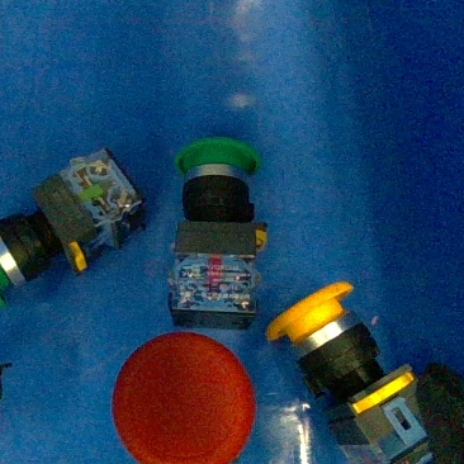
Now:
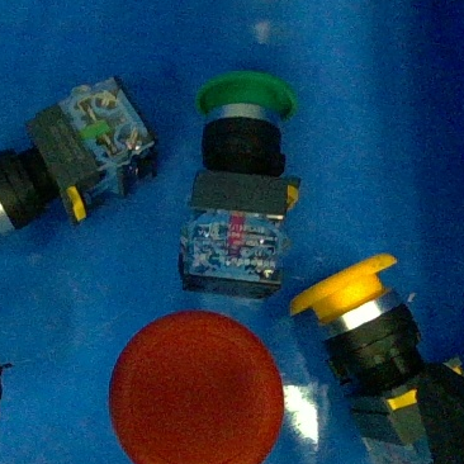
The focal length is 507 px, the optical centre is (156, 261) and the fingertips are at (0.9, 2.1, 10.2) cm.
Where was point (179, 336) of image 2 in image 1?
[168, 351]
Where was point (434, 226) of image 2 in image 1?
[388, 259]
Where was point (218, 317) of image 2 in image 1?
[202, 337]
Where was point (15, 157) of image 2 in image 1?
[24, 220]
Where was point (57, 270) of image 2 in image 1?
[63, 316]
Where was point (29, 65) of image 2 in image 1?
[32, 143]
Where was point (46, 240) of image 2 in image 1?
[52, 290]
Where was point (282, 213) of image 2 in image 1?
[253, 253]
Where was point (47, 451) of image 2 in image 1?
out of view
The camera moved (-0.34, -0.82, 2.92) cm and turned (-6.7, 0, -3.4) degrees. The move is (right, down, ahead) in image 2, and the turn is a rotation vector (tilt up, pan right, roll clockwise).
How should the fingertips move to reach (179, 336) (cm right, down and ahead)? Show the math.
Match in image 1: (168, 351)
Lens distortion: small
Corrected for the turn = (168, 351) rotated by (6.7, 0, 3.4) degrees = (164, 291)
Disparity in y = 291 - 336 = -45 px
Pixels from centre = 291 - 261 = 30 px
Depth = (focal length × move down - pixels from centre × move ahead) / disparity = (507 × (-0.82) - 30 × 2.92) / (-45) = (-415.74 - 87.6) / (-45) = -503.34 / (-45) = 11.2 cm
Right of the camera = (x - centre x) × depth / focal length = (179 - 156) × 11.2 / 507 = 0.5 cm
Down from the camera = (y - centre y) × depth / focal length = (336 - 261) × 11.2 / 507 = 1.7 cm
Offset = (right, down, depth) - fingertips = (0.5, 1.7, 11.2) - (0.9, 2.1, 10.2) = (-0.4, -0.4, 1.0) cm
Would closing now pinch that exact spot? maybe
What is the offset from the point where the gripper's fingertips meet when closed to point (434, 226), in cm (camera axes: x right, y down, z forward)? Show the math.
Match in image 1: (388, 259)
Lens distortion: small
Corrected for the turn = (388, 259) rotated by (6.7, 0, 3.4) degrees = (391, 213)
Disparity in x = 391 - 434 = -43 px
Pixels from centre = 391 - 156 = 235 px
Depth = (focal length × move right - pixels from centre × move ahead) / disparity = (507 × (-0.34) - 235 × 2.92) / (-43) = (-172.38 - 686.2) / (-43) = -858.58 / (-43) = 20.0 cm
Right of the camera = (x - centre x) × depth / focal length = (434 - 156) × 20.0 / 507 = 11.0 cm
Down from the camera = (y - centre y) × depth / focal length = (226 - 261) × 20.0 / 507 = -1.4 cm
Offset = (right, down, depth) - fingertips = (11.0, -1.4, 20.0) - (0.9, 2.1, 10.2) = (10.1, -3.5, 9.8) cm
Would closing now pinch that exact spot? no
